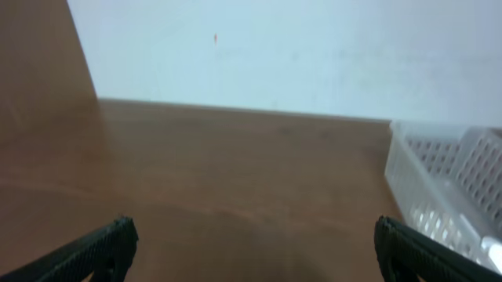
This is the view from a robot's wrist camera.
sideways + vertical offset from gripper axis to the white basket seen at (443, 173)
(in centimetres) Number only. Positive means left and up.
[-29.7, -14.6]

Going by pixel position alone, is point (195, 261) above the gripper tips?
no

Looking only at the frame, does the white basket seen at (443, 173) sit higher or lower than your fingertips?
higher

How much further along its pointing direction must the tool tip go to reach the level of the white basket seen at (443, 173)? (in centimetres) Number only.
26.1

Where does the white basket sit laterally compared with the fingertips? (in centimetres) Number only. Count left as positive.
-29.7

